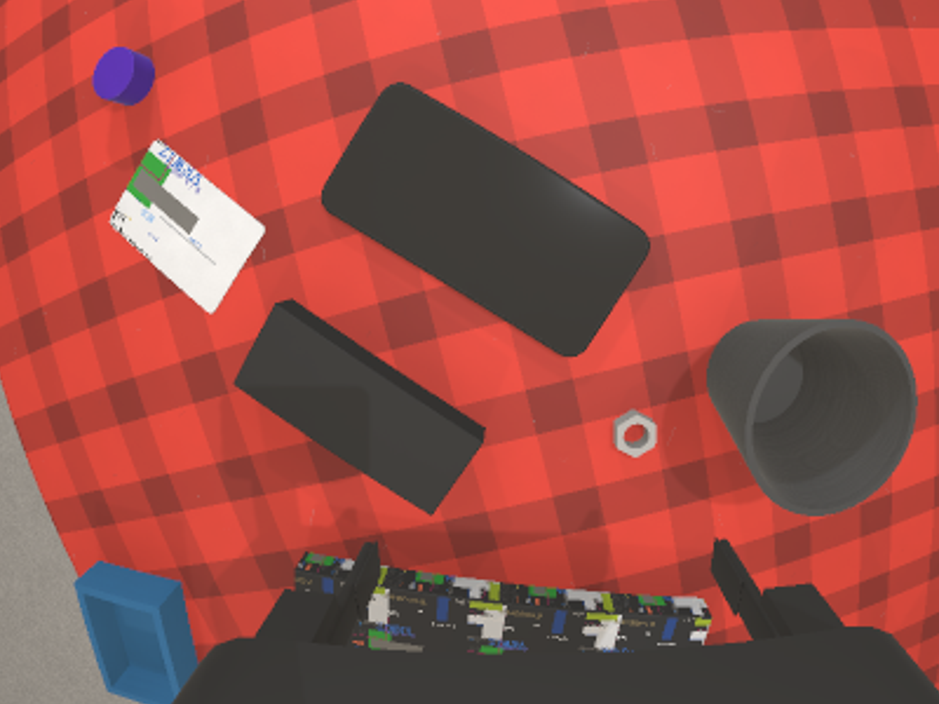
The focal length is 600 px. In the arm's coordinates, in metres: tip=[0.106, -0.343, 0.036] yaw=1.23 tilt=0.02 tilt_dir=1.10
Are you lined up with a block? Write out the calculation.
Block: pixel (357, 407)
Spot straight below the gripper: (533, 430)
Error right in the picture ~ -0.081 m
Error up in the picture ~ 0.018 m
Picture right, in the arm's axes = (cos(yaw), sin(yaw)) = (cos(1.23), sin(1.23)) = (0.334, 0.942)
Picture up, in the arm's axes = (-sin(yaw), cos(yaw)) = (-0.942, 0.334)
Move = error right * picture right + error up * picture up = -0.081 * (0.334, 0.942) + 0.018 * (-0.942, 0.334) = (-0.044, -0.070) m
Target = tip + move = (0.106, -0.343) + (-0.044, -0.070) = (0.062, -0.413) m
Length of the move = sqrt((-0.044)**2 + (-0.070)**2) = 0.083 m
Lined up (within 0.02 m)? 0.083 >= 0.02, so no
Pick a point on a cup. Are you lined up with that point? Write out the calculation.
Cup: pixel (815, 407)
Spot straight below the gripper: (533, 430)
Error right in the picture ~ 0.139 m
Error up in the picture ~ 0.015 m
Picture right, in the arm's axes = (cos(yaw), sin(yaw)) = (cos(1.23), sin(1.23)) = (0.334, 0.942)
Picture up, in the arm's axes = (-sin(yaw), cos(yaw)) = (-0.942, 0.334)
Move = error right * picture right + error up * picture up = 0.139 * (0.334, 0.942) + 0.015 * (-0.942, 0.334) = (0.032, 0.136) m
Target = tip + move = (0.106, -0.343) + (0.032, 0.136) = (0.138, -0.207) m
Length of the move = sqrt(0.032**2 + 0.136**2) = 0.140 m
Lined up (within 0.02 m)? 0.140 >= 0.02, so no
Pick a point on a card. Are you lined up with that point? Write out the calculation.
Card: pixel (186, 226)
Spot straight below the gripper: (533, 430)
Error right in the picture ~ -0.178 m
Error up in the picture ~ 0.106 m
Picture right, in the arm's axes = (cos(yaw), sin(yaw)) = (cos(1.23), sin(1.23)) = (0.334, 0.942)
Picture up, in the arm's axes = (-sin(yaw), cos(yaw)) = (-0.942, 0.334)
Move = error right * picture right + error up * picture up = -0.178 * (0.334, 0.942) + 0.106 * (-0.942, 0.334) = (-0.159, -0.132) m
Target = tip + move = (0.106, -0.343) + (-0.159, -0.132) = (-0.053, -0.475) m
Length of the move = sqrt((-0.159)**2 + (-0.132)**2) = 0.207 m
Lined up (within 0.02 m)? 0.207 >= 0.02, so no
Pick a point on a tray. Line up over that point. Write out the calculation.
Tray: pixel (134, 634)
Spot straight below the gripper: (533, 430)
Error right in the picture ~ -0.270 m
Error up in the picture ~ -0.151 m
Picture right, in the arm's axes = (cos(yaw), sin(yaw)) = (cos(1.23), sin(1.23)) = (0.334, 0.942)
Picture up, in the arm's axes = (-sin(yaw), cos(yaw)) = (-0.942, 0.334)
Move = error right * picture right + error up * picture up = -0.270 * (0.334, 0.942) + (-0.151) * (-0.942, 0.334) = (0.052, -0.305) m
Target = tip + move = (0.106, -0.343) + (0.052, -0.305) = (0.158, -0.648) m
Length of the move = sqrt(0.052**2 + (-0.305)**2) = 0.309 m
Lined up before the move (within 0.02 m)? 0.309 >= 0.02, so no
